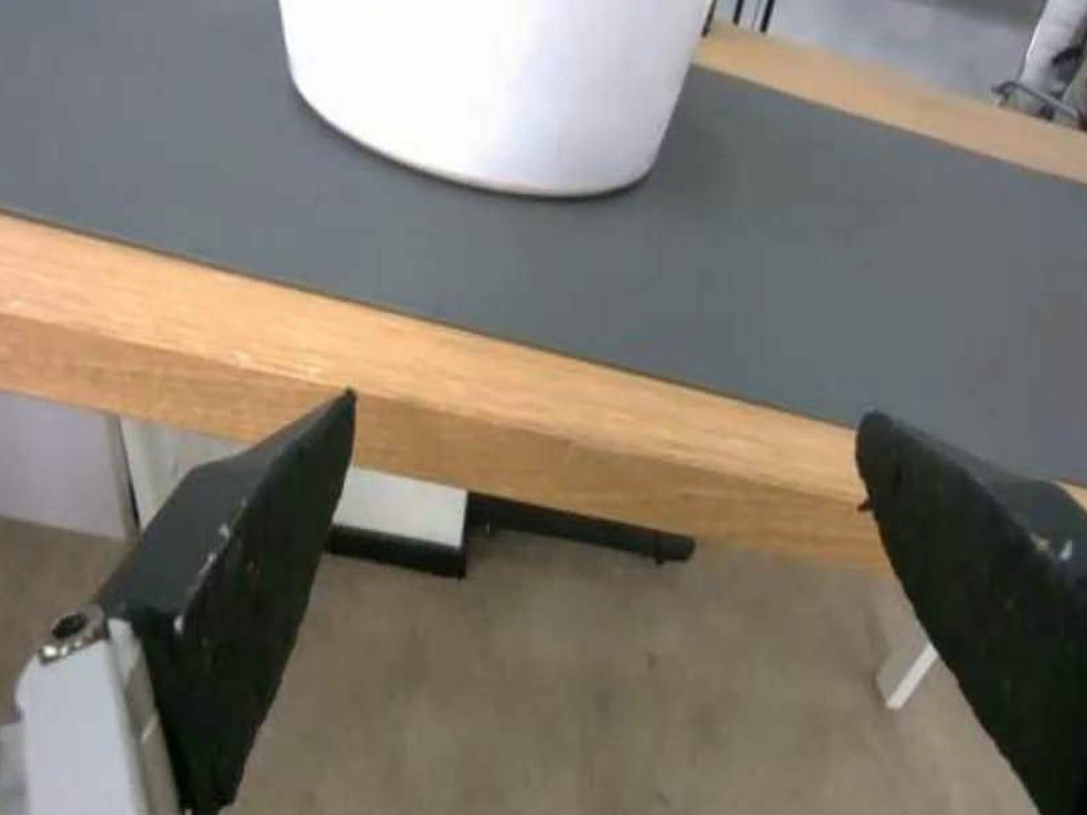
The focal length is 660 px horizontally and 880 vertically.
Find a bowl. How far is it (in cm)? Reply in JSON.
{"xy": [501, 55], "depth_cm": 25.0}
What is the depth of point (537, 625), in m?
1.129
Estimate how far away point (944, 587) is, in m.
0.101
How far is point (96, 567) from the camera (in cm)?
102.7
